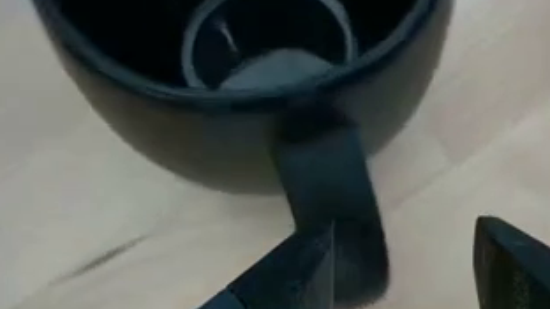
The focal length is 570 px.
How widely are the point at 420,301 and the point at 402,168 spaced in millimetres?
49

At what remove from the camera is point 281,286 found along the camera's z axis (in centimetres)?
7.6

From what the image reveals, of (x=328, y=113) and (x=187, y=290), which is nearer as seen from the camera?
(x=328, y=113)

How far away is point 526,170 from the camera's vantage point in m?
0.21

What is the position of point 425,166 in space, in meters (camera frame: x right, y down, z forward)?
(0.057, 0.005, 0.211)

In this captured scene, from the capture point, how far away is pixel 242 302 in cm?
7.2

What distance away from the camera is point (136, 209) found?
0.702 ft

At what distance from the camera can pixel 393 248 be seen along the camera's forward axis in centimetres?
20.7

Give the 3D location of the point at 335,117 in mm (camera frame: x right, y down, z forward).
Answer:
(12, -7, 110)

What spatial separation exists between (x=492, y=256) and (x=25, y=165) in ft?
0.59

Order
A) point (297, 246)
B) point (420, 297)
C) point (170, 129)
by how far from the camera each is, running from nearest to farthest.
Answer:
point (297, 246) < point (170, 129) < point (420, 297)

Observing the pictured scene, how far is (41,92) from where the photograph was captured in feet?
0.73

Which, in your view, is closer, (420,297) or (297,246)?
(297,246)

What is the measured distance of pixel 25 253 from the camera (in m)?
0.21

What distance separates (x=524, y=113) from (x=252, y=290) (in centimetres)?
17.3

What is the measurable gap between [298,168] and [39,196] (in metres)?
0.14

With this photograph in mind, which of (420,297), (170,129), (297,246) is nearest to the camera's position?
(297,246)

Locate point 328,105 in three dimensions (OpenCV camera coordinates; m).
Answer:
(0.010, -0.009, 0.106)

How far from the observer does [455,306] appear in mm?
202

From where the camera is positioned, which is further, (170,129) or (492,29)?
(492,29)

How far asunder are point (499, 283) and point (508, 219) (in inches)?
5.13

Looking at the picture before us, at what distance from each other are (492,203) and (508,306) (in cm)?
13.3

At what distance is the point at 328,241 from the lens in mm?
94
